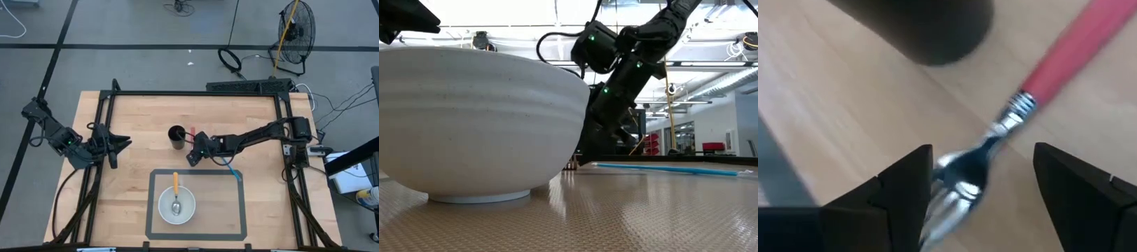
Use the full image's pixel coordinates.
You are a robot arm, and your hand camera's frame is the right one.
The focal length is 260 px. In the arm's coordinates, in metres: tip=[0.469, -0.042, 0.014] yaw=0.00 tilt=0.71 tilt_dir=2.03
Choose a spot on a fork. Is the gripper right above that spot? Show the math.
Fork: pixel (1036, 90)
Where the gripper would land: (989, 156)
Error right in the image: about 0.024 m
Error up in the image: about 0.027 m
Image right, in the arm's axes = (cos(yaw), sin(yaw)) = (cos(0.00), sin(0.00)) = (1.000, 0.000)
Image up, in the arm's axes = (-sin(yaw), cos(yaw)) = (0.000, 1.000)
Move = error right * image right + error up * image up = 0.024 * (1.000, 0.000) + 0.027 * (0.000, 1.000) = (0.024, 0.027) m
New position = tip + move = (0.469, -0.042) + (0.024, 0.027) = (0.493, -0.015) m
Distance to move = sqrt(0.024^2 + 0.027^2) = 0.036 m
Lined up (within 0.02 m)? 0.036 >= 0.02, so no
